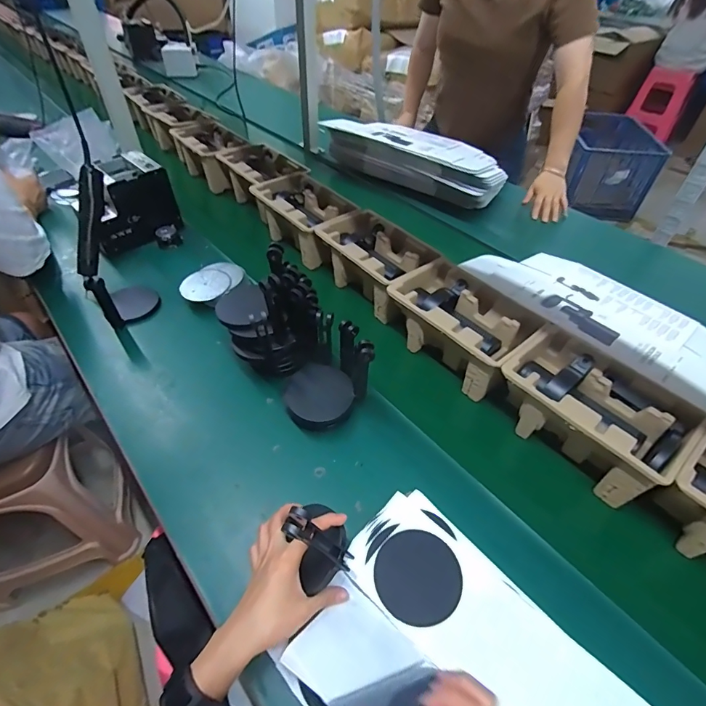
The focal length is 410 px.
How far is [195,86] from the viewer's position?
6.488 ft

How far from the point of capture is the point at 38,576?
1.038 meters

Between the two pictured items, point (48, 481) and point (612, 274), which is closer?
point (48, 481)

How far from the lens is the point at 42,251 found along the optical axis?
2.541ft

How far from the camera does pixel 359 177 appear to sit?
127.0 cm

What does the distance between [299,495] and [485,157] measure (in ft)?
3.475

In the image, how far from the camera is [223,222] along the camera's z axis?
117.8 cm

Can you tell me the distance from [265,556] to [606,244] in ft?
3.818

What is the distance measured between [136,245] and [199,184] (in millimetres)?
405

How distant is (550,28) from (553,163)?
322 millimetres

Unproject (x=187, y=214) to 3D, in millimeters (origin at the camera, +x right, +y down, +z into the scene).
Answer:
(-519, -433, 1279)

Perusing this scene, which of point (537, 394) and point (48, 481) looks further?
point (48, 481)

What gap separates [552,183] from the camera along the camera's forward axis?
1.092m

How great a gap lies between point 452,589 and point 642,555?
0.282 metres

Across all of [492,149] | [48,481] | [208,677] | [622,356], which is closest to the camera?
[208,677]

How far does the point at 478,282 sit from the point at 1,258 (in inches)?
32.98

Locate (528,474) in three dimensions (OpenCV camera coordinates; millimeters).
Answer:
(267, 185, 621)

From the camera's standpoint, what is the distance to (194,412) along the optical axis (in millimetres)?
631

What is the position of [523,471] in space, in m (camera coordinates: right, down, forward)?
(0.261, 0.181, 0.626)

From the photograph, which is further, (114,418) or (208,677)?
(114,418)

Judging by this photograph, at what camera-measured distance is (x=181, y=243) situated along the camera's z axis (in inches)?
37.13

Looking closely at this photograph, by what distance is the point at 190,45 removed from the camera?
1915 millimetres

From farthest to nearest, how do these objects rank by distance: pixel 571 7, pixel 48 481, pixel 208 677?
1. pixel 571 7
2. pixel 48 481
3. pixel 208 677
